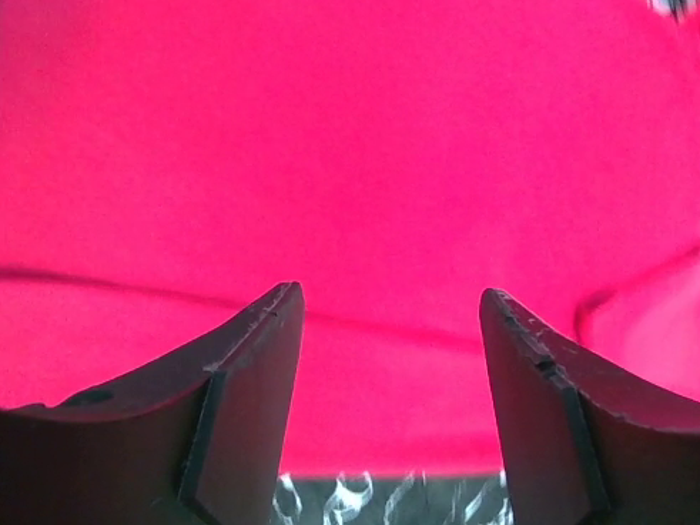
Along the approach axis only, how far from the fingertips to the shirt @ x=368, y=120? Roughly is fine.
6 inches

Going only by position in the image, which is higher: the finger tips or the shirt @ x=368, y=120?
the shirt @ x=368, y=120

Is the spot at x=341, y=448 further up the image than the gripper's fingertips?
no

